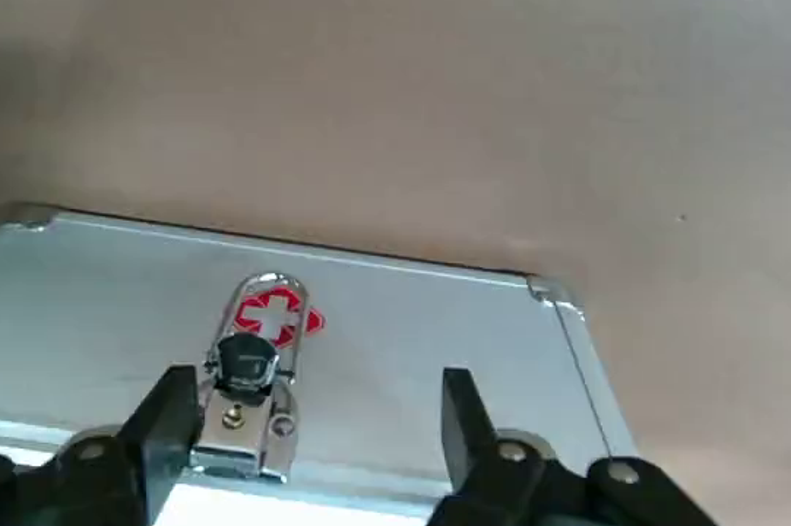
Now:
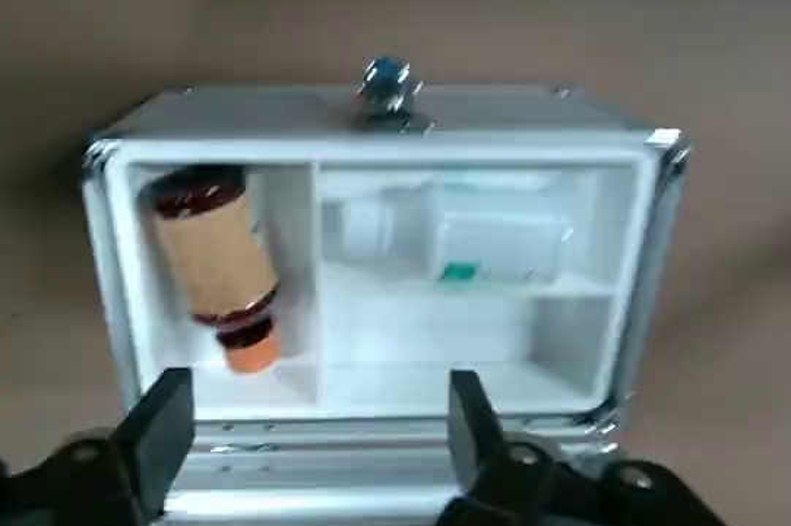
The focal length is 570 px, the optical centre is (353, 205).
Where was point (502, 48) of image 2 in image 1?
[474, 218]
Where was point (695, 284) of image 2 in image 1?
hidden
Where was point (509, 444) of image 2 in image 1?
on the gripper
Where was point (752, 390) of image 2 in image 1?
out of view
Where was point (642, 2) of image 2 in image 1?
[684, 188]
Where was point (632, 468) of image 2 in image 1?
on the gripper
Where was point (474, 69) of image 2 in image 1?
[433, 236]
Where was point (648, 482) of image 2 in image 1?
on the gripper
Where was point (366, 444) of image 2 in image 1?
out of view
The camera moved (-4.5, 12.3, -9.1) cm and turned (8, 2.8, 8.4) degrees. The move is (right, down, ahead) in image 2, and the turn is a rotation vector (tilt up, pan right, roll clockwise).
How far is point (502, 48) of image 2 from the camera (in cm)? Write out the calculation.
Match in image 1: (474, 218)
Lens distortion: small
Without the rotation = (474, 218) rotated by (-8, -2.8, -8.4) degrees = (453, 282)
Parallax in y = 282 - 48 = 234 px
Pixels from centre = 282 - 205 = 77 px
Depth = (focal length * move down - pixels from centre * move ahead) / parallax = (570 * 12.3 - 77 * (-9.1)) / 234 = (7011 - (-700.7)) / 234 = 7711.7 / 234 = 33.0 cm
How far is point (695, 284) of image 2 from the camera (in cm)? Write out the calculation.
Match in image 1: hidden, so can't triangulate
Estimated depth ≈ 39.3 cm
